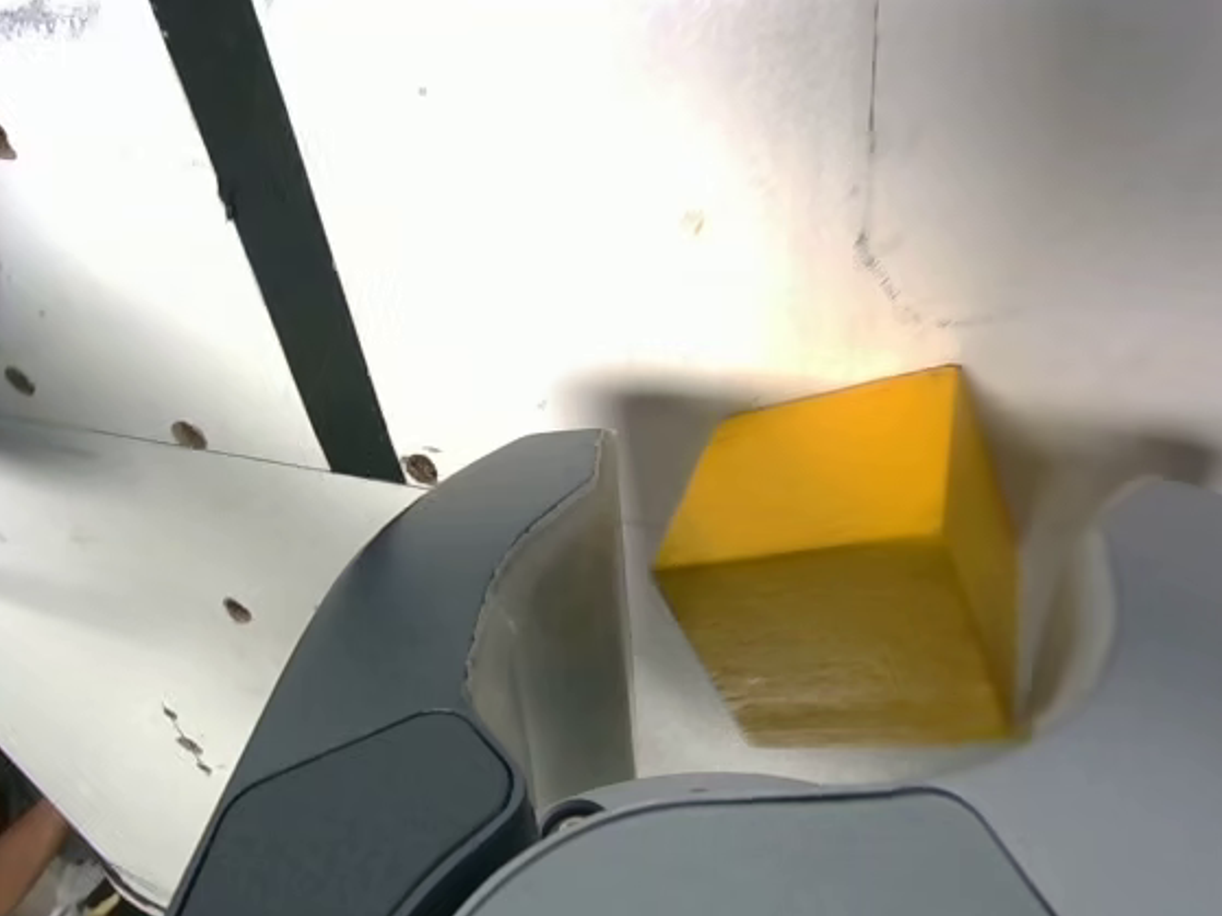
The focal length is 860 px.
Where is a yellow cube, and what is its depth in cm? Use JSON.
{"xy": [838, 558], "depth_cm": 10.7}
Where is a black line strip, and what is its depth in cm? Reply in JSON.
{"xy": [210, 29], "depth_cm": 13.4}
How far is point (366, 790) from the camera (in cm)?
6.9
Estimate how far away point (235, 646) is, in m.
0.266
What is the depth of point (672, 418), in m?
0.152
